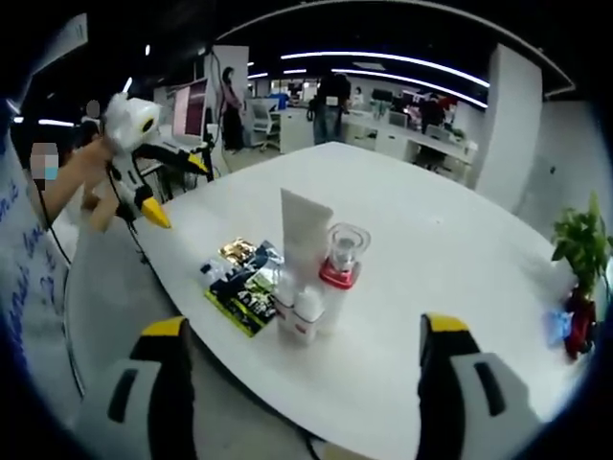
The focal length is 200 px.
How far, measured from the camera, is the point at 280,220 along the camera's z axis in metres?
0.47

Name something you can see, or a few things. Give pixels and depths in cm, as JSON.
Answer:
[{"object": "tabletop", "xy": [436, 249], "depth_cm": 40.8}, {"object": "tall white tube", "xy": [301, 233], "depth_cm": 19.8}, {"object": "capped jar", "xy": [338, 257], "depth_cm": 18.0}]

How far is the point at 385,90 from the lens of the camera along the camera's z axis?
155.90 inches

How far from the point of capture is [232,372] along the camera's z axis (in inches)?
7.83

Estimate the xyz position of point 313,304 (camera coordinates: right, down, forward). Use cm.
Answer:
(0.8, 7.3, 18.4)

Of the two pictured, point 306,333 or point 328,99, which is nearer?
point 306,333

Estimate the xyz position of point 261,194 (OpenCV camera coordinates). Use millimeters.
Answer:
(-126, -102, 578)

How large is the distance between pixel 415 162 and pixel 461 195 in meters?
2.13

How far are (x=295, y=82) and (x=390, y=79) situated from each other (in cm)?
256.1

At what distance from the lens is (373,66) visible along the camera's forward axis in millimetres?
3841

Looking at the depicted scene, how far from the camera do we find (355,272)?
194mm

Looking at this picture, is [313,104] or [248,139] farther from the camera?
[248,139]

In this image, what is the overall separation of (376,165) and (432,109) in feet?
11.30

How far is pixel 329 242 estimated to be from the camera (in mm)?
181

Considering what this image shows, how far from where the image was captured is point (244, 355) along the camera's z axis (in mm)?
222

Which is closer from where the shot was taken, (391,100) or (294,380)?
(294,380)

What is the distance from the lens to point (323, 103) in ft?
6.80

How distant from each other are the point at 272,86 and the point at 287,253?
575.3 cm
